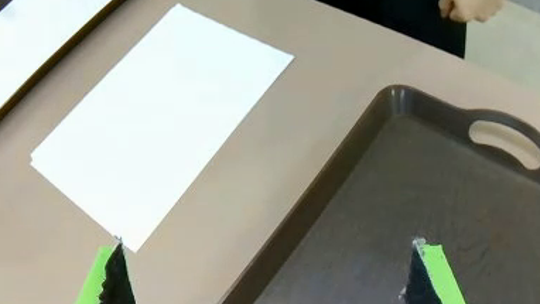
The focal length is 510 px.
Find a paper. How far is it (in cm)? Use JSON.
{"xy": [127, 152], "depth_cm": 58.9}
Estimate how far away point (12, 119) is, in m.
0.661
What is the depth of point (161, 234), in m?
0.520
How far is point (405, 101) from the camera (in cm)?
53.2
